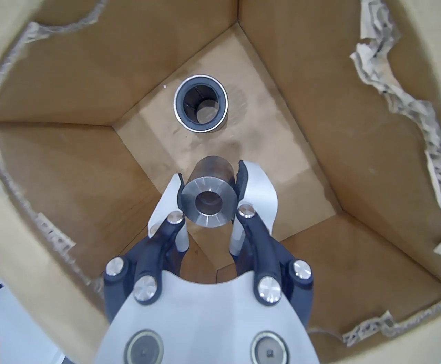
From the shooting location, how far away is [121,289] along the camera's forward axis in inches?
2.47

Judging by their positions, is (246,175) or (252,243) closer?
(252,243)

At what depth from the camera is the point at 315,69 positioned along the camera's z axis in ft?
0.383

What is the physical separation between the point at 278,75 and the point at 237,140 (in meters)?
0.089

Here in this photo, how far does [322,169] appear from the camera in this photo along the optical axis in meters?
0.215

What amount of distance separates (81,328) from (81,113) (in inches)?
8.07

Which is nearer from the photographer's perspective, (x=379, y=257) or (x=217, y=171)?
(x=217, y=171)

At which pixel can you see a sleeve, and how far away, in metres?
(209, 203), 0.105 metres

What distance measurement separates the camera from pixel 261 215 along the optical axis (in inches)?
3.36

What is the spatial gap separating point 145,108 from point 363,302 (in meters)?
0.317

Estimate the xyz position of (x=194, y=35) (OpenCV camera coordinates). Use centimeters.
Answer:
(-2.0, -14.9, 16.8)

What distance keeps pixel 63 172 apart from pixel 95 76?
0.295ft

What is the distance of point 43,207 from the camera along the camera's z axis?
11.3 cm

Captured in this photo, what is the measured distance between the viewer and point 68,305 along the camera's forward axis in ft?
0.386

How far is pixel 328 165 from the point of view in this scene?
191 mm

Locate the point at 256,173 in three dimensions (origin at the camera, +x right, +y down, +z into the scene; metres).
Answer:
(0.026, -0.001, 0.100)

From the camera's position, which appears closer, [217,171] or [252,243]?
[252,243]

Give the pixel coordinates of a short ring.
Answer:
[200,103]

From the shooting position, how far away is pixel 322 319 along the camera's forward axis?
0.132m
